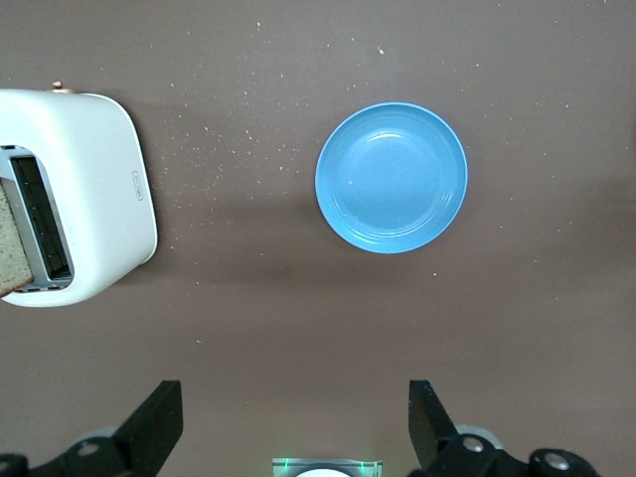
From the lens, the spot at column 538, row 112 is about fifty centimetres away.
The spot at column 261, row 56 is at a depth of forty-eight centimetres.
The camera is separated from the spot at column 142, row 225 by fifty centimetres.
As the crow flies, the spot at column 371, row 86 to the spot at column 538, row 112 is twenty-two centimetres.
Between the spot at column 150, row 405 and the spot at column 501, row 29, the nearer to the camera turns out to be the spot at column 150, row 405.
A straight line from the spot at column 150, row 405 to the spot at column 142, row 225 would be forty-two centimetres long.
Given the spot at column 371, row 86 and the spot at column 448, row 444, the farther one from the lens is the spot at column 371, row 86.
